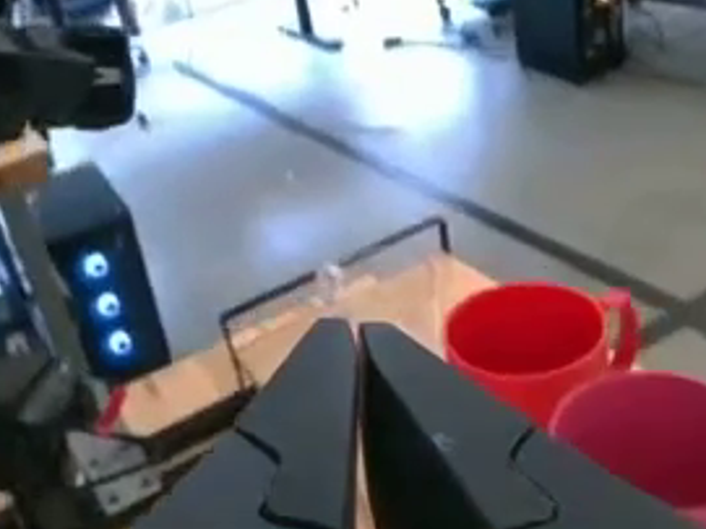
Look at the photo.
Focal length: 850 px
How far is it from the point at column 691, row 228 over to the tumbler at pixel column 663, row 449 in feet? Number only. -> 7.8
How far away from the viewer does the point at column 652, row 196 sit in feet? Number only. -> 9.0
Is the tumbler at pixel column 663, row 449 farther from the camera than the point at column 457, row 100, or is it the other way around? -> point at column 457, row 100
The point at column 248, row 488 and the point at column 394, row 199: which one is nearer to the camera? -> point at column 248, row 488
